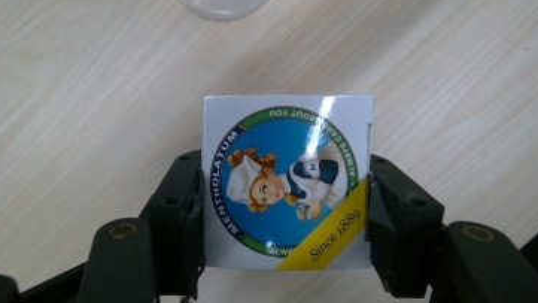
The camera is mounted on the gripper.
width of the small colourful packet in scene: 4.4 cm.
